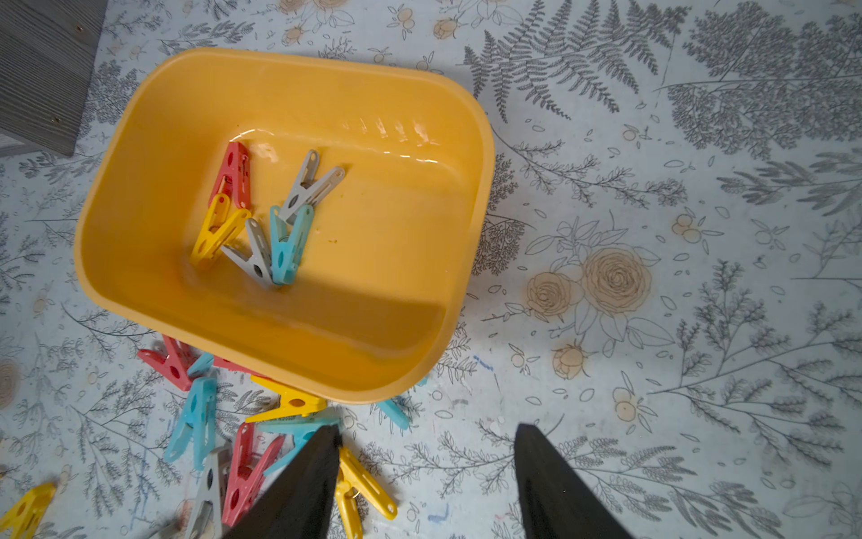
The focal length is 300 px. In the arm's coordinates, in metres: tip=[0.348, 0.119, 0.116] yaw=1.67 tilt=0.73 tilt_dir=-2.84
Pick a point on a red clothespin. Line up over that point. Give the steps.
Red clothespin: at (231, 182)
Spot straight below the gripper: (456, 396)
Error right in the image ≈ -0.180 m
Error up in the image ≈ 0.149 m
Image right, in the arm's axes = (cos(yaw), sin(yaw)) = (cos(1.67), sin(1.67)) = (-0.099, 0.995)
Image up, in the arm's axes = (-sin(yaw), cos(yaw)) = (-0.995, -0.099)
Move = error right × image right + error up × image up = -0.180 × (-0.099, 0.995) + 0.149 × (-0.995, -0.099) = (-0.130, -0.194) m
New position = tip + move = (0.348, 0.119) + (-0.130, -0.194) = (0.218, -0.075) m
Length of the move = √((-0.130)² + (-0.194)²) = 0.234 m
Already lined up (within 0.02 m)? 0.234 ≥ 0.02, so no
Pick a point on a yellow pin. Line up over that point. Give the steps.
Yellow pin: at (301, 403)
Spot straight below the gripper: (456, 396)
Error right in the image ≈ -0.103 m
Error up in the image ≈ -0.007 m
Image right, in the arm's axes = (cos(yaw), sin(yaw)) = (cos(1.67), sin(1.67)) = (-0.099, 0.995)
Image up, in the arm's axes = (-sin(yaw), cos(yaw)) = (-0.995, -0.099)
Move = error right × image right + error up × image up = -0.103 × (-0.099, 0.995) + (-0.007) × (-0.995, -0.099) = (0.017, -0.102) m
New position = tip + move = (0.348, 0.119) + (0.017, -0.102) = (0.365, 0.017) m
Length of the move = √(0.017² + (-0.102)²) = 0.103 m
Already lined up (within 0.02 m)? 0.103 ≥ 0.02, so no
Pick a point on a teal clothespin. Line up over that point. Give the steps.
Teal clothespin: at (195, 423)
Spot straight below the gripper: (456, 396)
Error right in the image ≈ -0.181 m
Error up in the image ≈ -0.022 m
Image right, in the arm's axes = (cos(yaw), sin(yaw)) = (cos(1.67), sin(1.67)) = (-0.099, 0.995)
Image up, in the arm's axes = (-sin(yaw), cos(yaw)) = (-0.995, -0.099)
Move = error right × image right + error up × image up = -0.181 × (-0.099, 0.995) + (-0.022) × (-0.995, -0.099) = (0.040, -0.178) m
New position = tip + move = (0.348, 0.119) + (0.040, -0.178) = (0.388, -0.059) m
Length of the move = √(0.040² + (-0.178)²) = 0.182 m
Already lined up (within 0.02 m)? 0.182 ≥ 0.02, so no
